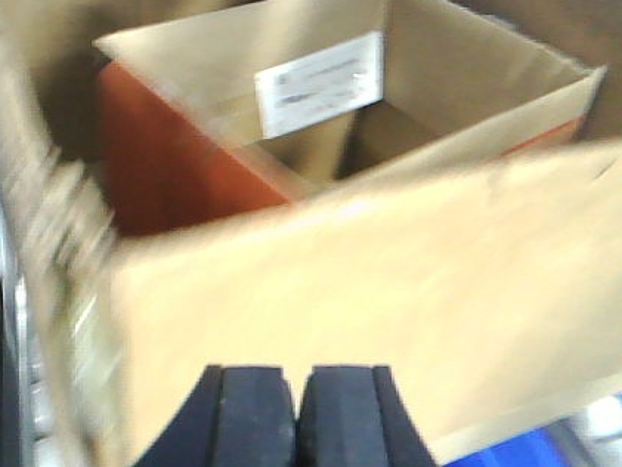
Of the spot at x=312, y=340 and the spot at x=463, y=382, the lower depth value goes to the spot at x=312, y=340.
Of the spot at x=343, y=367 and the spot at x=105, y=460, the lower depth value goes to the spot at x=343, y=367.
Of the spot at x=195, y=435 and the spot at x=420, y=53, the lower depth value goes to the spot at x=195, y=435.
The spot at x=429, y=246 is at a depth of 25.3 cm.
